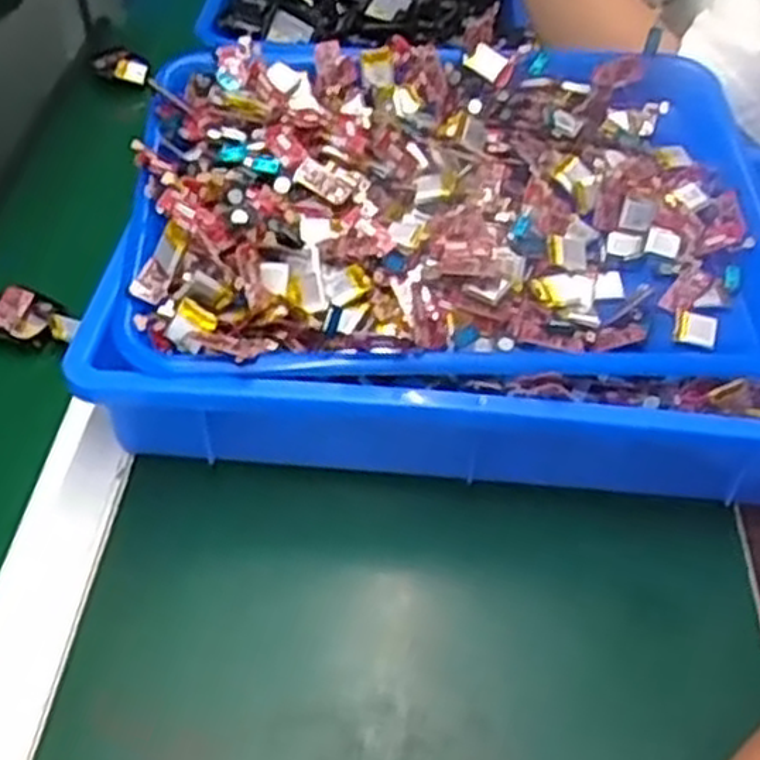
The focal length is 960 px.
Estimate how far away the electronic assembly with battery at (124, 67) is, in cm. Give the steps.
Endpoints: (90, 60), (151, 74)
Physical span ≈ 4.8 cm
Span in the image = √((151 - 90)² + (74 - 60)²) = 63 px
Distance from the camera = focal length · physical span / span in the image = 960 · 4.8 / 63 = 73.1 cm
